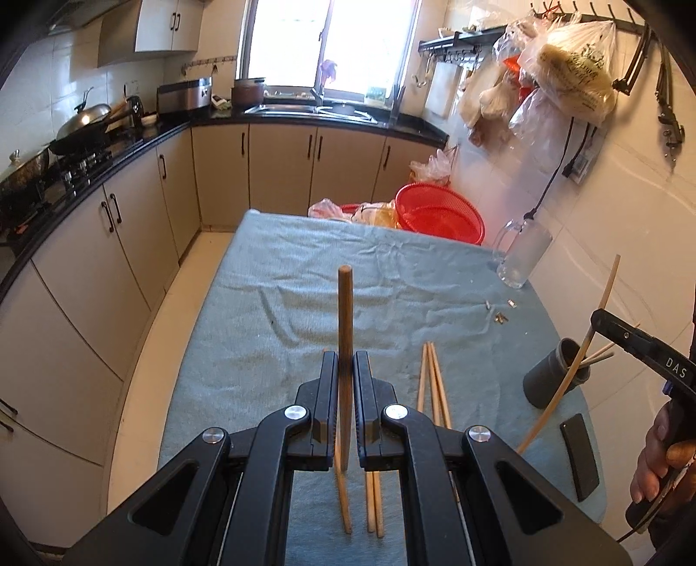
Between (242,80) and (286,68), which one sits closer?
(242,80)

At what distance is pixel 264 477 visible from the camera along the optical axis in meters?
0.05

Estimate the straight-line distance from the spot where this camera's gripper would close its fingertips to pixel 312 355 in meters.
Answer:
0.23

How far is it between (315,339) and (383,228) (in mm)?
336

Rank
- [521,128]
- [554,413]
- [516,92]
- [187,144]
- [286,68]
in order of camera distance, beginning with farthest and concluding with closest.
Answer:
1. [286,68]
2. [187,144]
3. [516,92]
4. [521,128]
5. [554,413]

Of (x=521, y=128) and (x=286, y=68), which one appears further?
(x=286, y=68)

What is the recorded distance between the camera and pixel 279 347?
34.6 cm

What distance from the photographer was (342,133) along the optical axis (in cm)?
124.1

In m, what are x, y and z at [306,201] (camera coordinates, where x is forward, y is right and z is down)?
(1.529, -0.236, -0.530)

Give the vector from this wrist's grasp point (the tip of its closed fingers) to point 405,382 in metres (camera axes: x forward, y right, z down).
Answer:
(0.211, 0.081, 0.090)

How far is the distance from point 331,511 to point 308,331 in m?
0.24

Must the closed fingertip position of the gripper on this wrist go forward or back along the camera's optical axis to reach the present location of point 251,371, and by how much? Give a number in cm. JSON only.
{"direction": "forward", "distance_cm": 18.2}

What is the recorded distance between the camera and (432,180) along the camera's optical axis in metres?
1.20

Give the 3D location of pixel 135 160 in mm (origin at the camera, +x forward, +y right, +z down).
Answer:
(732, -846, -524)

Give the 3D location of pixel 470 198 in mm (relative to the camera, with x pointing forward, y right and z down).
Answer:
(1053, 561, -408)

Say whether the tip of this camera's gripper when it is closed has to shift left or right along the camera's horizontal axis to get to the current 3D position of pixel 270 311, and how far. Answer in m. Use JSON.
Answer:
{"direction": "left", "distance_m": 0.111}

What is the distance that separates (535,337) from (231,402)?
552 millimetres

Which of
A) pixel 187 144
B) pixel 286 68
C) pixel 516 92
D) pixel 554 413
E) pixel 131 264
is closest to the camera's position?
pixel 554 413

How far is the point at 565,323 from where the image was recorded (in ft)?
1.77

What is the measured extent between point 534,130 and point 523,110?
0.07 m

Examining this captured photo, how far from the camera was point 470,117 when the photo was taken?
33.03 inches

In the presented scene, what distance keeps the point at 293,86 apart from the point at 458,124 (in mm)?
1203

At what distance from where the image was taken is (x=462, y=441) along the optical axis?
6.3 cm

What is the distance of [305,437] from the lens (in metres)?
0.07

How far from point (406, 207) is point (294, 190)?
30.41 inches

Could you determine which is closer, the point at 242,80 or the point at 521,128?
the point at 521,128

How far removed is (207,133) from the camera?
3.787 ft
